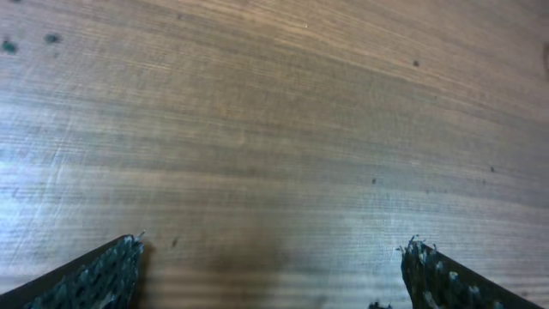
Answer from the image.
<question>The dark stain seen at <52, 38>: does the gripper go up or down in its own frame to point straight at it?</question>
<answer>up</answer>
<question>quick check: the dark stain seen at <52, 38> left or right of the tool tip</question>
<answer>left</answer>
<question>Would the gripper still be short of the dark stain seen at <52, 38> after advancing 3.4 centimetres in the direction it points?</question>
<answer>yes</answer>
